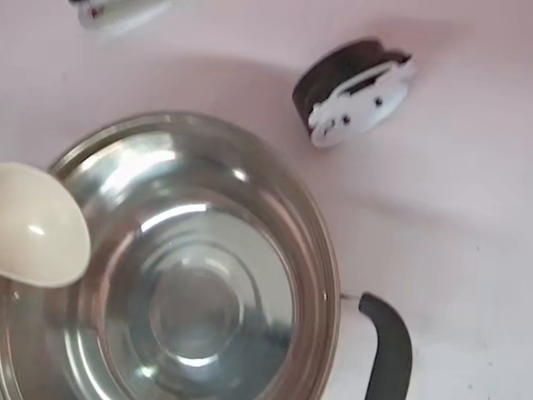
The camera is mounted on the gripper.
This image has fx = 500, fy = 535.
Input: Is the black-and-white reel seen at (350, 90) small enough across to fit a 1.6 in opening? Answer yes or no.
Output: No
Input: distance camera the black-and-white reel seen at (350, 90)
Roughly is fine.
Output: The camera is 38 cm from the black-and-white reel seen at (350, 90).
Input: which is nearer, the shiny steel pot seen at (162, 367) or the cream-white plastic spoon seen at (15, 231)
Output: The nearer one is the cream-white plastic spoon.
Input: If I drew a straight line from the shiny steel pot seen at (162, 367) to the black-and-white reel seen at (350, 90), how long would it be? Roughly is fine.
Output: They're about 28 cm apart.
